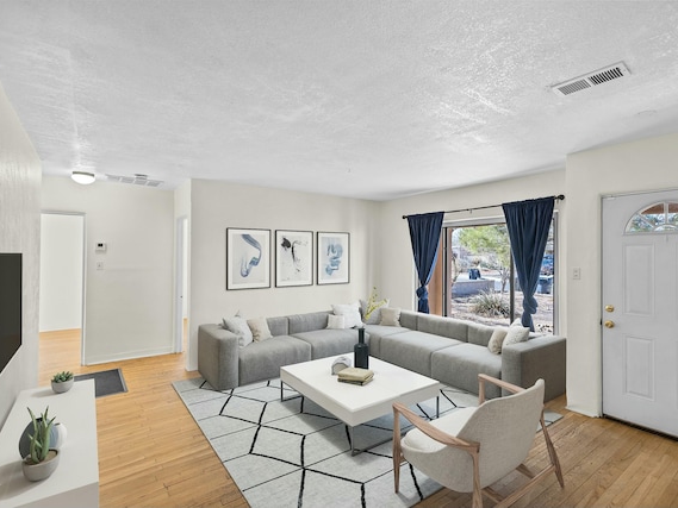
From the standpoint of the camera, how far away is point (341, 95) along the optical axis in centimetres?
228

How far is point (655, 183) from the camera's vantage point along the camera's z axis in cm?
293

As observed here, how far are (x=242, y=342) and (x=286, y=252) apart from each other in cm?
162

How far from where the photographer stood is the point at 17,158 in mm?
2592

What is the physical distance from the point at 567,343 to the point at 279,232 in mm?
3944

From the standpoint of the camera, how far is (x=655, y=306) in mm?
2960

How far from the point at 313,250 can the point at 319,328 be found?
1274 millimetres

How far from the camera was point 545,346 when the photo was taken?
3.69 meters

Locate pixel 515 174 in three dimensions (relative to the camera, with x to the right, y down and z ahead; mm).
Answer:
(2146, -968, 4343)

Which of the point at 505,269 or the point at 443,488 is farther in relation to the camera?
the point at 505,269

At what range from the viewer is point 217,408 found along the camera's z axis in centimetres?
362

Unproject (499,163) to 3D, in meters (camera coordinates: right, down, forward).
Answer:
(1.73, -0.97, 3.85)

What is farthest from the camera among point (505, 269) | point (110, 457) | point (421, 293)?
point (421, 293)

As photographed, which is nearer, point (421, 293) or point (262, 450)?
point (262, 450)

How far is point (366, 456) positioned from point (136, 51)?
9.63 feet

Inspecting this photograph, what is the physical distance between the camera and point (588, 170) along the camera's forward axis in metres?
3.34

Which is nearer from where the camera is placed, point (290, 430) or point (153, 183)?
point (290, 430)

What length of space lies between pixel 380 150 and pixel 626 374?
2.98 meters

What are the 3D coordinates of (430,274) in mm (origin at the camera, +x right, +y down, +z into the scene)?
(1461, 322, 5720)

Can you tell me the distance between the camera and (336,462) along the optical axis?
265 centimetres

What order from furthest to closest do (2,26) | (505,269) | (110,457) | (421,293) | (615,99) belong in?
(421,293)
(505,269)
(110,457)
(615,99)
(2,26)

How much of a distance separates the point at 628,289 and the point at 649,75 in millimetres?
1946

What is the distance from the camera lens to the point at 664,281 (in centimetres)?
292
